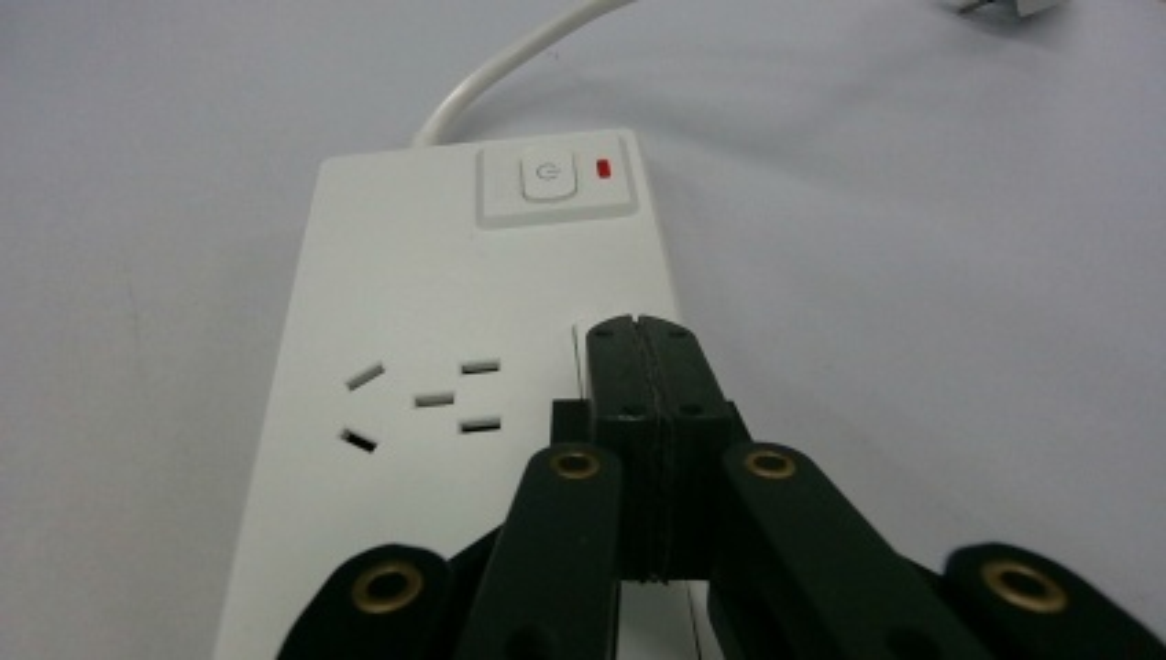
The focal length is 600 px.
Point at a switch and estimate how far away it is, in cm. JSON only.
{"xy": [548, 160], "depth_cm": 14.8}
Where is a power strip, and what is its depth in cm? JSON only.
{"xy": [482, 246], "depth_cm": 13.7}
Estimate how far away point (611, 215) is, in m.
0.140
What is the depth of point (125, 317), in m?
0.161
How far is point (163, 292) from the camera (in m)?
0.165
